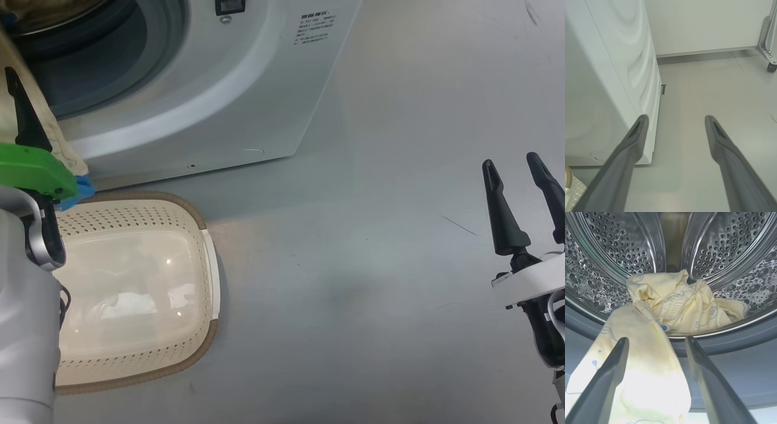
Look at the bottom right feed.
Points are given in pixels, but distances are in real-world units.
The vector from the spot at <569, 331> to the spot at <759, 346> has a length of 7.9 in.
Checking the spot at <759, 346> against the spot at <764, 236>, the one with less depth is the spot at <759, 346>.
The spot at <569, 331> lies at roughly 5.7 in from the camera.
